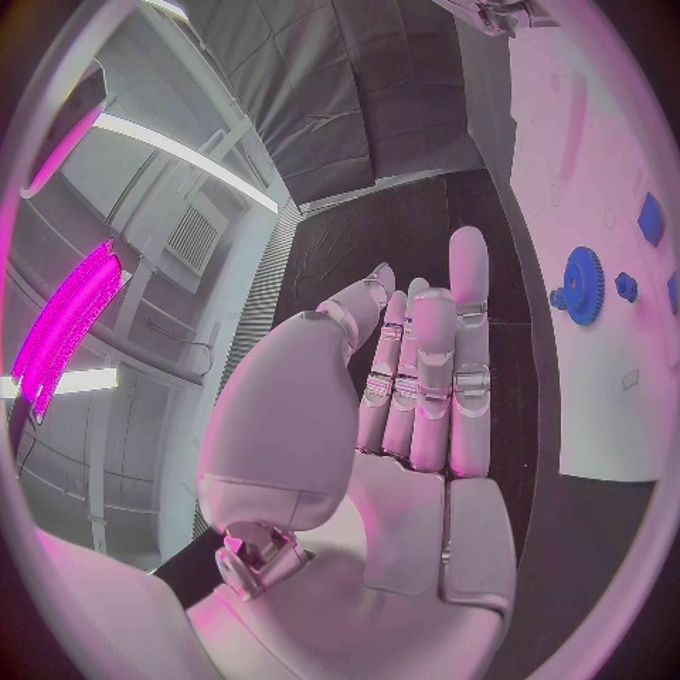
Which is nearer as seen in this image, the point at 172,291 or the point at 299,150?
the point at 299,150

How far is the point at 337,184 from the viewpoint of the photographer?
1207 mm

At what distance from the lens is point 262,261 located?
4.663 ft

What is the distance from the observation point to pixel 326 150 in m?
1.036

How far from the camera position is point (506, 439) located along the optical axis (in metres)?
0.498

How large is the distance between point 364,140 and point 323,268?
70.4 centimetres

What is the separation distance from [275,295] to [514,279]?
51.35 inches

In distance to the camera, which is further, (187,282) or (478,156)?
(187,282)

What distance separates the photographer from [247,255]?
1564 mm

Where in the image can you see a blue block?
[650,217]

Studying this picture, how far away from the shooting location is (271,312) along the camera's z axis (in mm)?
1180

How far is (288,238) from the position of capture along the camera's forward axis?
136.4 centimetres

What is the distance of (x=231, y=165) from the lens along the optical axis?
188.2 cm

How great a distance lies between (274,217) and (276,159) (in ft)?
1.796

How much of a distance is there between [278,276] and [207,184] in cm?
143.8

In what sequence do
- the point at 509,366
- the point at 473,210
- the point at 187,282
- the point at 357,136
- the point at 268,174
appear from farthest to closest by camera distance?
the point at 268,174 → the point at 187,282 → the point at 357,136 → the point at 473,210 → the point at 509,366

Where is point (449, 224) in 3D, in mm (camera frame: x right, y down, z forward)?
(513, -451, 786)

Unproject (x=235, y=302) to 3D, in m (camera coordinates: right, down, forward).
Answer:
(-0.889, -0.255, 1.435)
